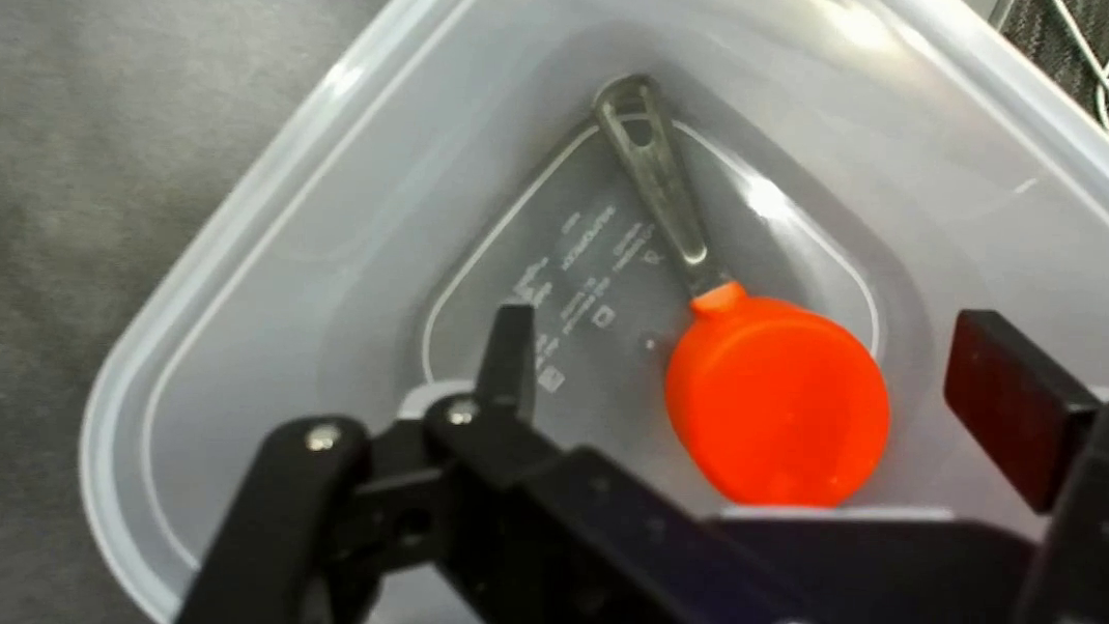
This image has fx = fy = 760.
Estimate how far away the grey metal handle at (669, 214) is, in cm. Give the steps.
Physical size ≈ 6.5 cm
Opposite edges: (618, 80), (700, 294)
Apparent size = sqrt((700 - 618)^2 + (294 - 80)^2) = 229 px
Depth = focal length * physical size / apparent size = 760 * 6.5 / 229 = 21.6 cm
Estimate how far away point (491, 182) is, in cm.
21.9
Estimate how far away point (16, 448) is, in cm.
22.7
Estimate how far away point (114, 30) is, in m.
0.220
